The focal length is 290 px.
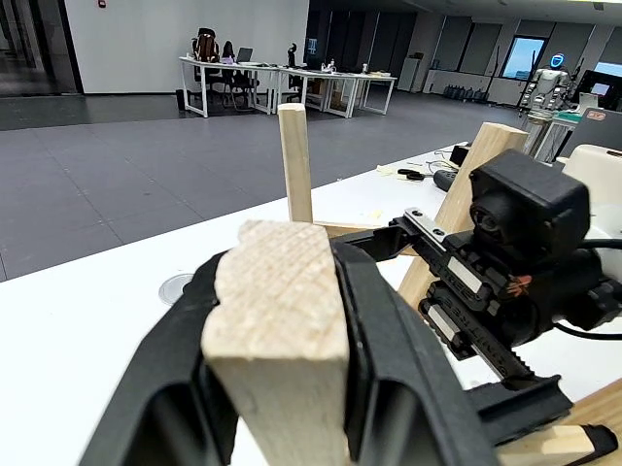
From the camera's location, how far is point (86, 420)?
0.761ft

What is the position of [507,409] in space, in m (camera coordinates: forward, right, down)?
(0.105, 0.071, 0.059)

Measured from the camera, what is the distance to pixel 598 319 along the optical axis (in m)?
0.14

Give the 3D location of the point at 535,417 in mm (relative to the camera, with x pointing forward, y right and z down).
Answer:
(102, 79, 60)

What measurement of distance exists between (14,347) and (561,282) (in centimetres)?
42.8

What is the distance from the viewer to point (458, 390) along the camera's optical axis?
50 mm

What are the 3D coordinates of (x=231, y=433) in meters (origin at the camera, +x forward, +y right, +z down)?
(0.067, -0.018, 0.043)

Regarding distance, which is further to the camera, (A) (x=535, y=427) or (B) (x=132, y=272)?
(B) (x=132, y=272)

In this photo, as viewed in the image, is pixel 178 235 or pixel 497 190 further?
pixel 178 235

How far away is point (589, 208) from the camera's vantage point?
0.11 metres

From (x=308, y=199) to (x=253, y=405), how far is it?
0.588 feet

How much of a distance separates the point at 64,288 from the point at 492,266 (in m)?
0.43

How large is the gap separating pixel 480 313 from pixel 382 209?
20.55 inches

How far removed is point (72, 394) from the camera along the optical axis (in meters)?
0.25

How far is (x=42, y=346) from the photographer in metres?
0.28

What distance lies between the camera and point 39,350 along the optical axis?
276 millimetres

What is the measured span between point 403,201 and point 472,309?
1.949ft

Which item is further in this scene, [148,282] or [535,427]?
[148,282]

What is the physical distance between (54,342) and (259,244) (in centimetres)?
32.9

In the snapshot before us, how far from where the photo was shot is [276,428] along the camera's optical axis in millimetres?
71

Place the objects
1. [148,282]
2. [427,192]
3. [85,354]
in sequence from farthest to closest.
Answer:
[427,192] → [148,282] → [85,354]

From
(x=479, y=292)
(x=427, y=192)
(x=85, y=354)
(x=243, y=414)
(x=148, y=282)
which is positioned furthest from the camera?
(x=427, y=192)

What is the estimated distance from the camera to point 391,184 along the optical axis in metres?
0.80
